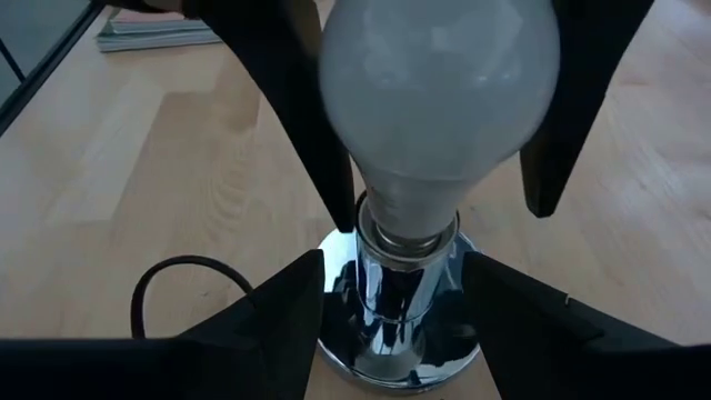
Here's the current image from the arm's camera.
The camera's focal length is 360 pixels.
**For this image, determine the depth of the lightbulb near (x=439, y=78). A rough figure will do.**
About 7 centimetres from the camera.

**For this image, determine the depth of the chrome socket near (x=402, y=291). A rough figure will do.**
About 14 centimetres from the camera.

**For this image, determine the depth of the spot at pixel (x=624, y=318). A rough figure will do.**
About 19 centimetres from the camera.

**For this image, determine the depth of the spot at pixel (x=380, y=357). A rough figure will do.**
About 17 centimetres from the camera.

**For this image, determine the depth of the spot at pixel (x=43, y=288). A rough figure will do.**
About 20 centimetres from the camera.

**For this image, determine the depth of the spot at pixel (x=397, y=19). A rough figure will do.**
About 6 centimetres from the camera.

